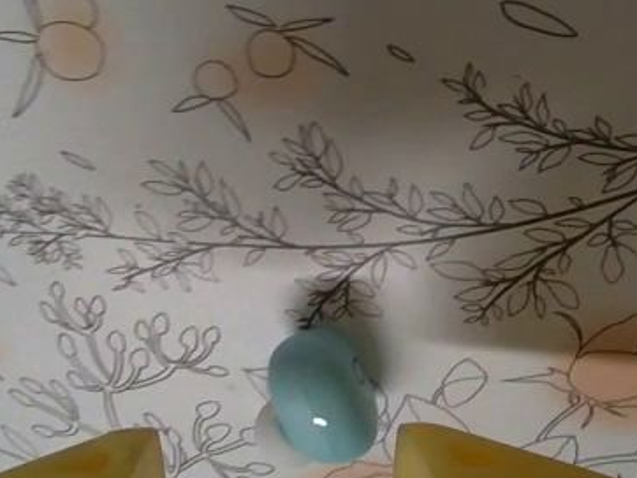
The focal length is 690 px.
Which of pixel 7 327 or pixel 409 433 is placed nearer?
pixel 409 433

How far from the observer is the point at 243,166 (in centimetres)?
9.9

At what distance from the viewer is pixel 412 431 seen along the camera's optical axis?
0.089 metres

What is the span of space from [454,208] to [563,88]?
0.069 feet

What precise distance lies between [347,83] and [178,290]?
4.7 centimetres

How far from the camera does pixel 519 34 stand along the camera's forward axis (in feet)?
0.267

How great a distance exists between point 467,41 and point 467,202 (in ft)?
0.072

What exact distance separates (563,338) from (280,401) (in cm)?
4.2

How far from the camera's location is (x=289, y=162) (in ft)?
0.318

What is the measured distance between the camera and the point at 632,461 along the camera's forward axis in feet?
0.360

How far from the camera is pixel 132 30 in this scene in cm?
9.2

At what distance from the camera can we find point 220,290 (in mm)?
112

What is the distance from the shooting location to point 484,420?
0.113m

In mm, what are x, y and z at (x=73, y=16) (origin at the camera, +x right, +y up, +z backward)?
(-35, 31, -93)

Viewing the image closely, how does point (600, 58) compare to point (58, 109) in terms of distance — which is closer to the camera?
point (600, 58)

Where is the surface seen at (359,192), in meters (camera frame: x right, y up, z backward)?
(0.006, 0.007, -0.097)

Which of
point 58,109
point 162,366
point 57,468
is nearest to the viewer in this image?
point 57,468

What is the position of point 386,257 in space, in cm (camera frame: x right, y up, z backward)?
(1.0, -0.3, -10.1)

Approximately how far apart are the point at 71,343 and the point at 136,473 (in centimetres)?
5.4

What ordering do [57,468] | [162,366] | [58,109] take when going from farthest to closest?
[162,366], [58,109], [57,468]

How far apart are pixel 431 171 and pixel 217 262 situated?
38 millimetres

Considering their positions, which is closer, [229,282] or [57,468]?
[57,468]

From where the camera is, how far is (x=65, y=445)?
0.143m
